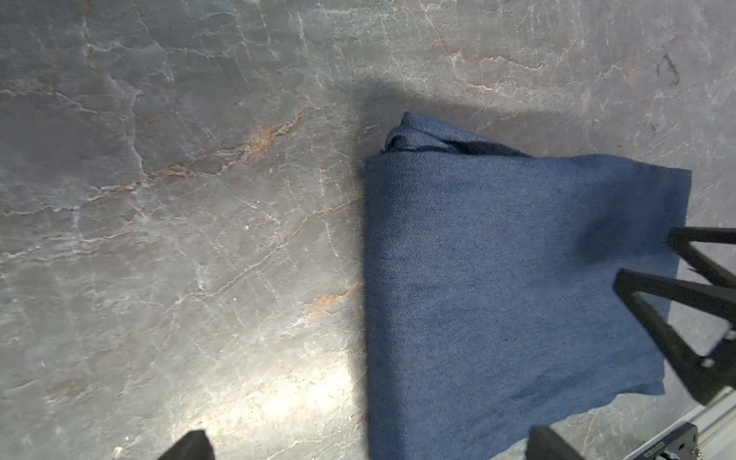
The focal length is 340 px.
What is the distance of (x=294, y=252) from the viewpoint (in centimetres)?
21.5

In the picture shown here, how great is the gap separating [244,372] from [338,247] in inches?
3.64

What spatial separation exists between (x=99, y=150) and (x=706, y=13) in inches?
25.39

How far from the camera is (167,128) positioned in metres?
0.184

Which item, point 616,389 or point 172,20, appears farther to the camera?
point 616,389

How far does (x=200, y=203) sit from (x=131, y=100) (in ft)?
0.185

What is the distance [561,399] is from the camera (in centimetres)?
28.9

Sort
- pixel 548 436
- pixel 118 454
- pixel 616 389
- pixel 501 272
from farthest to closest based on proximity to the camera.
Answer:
pixel 616 389, pixel 501 272, pixel 118 454, pixel 548 436

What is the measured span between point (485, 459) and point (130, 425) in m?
0.234

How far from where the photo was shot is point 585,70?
0.342 meters

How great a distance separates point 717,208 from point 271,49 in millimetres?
606

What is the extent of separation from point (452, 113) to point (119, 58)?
0.688ft

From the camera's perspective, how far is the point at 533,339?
25.9 centimetres

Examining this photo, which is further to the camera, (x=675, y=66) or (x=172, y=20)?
(x=675, y=66)

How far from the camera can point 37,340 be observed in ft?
0.522

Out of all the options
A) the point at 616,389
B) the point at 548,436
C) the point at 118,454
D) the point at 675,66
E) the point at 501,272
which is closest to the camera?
the point at 548,436

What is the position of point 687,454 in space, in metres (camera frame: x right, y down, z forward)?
(0.432, 0.284, 0.457)

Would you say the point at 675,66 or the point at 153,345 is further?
the point at 675,66

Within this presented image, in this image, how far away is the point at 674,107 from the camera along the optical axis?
1.379 feet

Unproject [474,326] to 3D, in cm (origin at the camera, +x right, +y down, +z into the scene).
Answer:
(7.1, 6.1, 23.1)

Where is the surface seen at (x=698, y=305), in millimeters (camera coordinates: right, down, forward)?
(178, 38, 187)

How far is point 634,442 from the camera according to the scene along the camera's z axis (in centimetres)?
40.9

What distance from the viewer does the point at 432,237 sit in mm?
204
